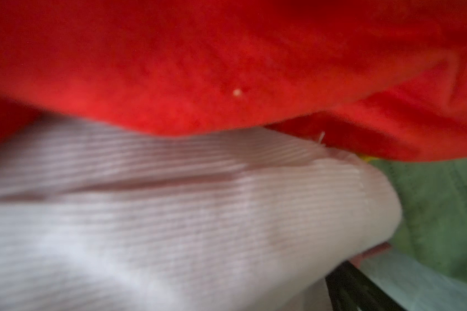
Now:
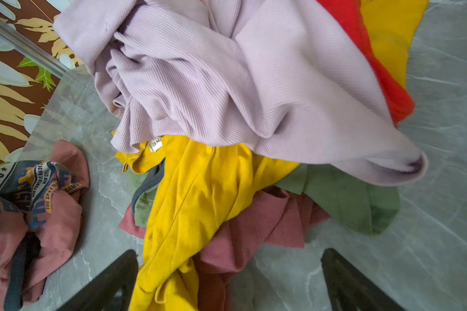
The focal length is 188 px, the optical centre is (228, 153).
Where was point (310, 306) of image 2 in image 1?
out of view
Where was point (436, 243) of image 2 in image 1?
out of view
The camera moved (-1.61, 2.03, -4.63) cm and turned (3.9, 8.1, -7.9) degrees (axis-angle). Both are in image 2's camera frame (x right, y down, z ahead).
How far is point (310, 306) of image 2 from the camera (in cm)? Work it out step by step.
Match in image 1: out of view, so can't triangulate
Estimated depth ≈ 15.9 cm
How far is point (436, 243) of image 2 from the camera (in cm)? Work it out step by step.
Match in image 1: out of view, so can't triangulate
Estimated depth ≈ 14.2 cm
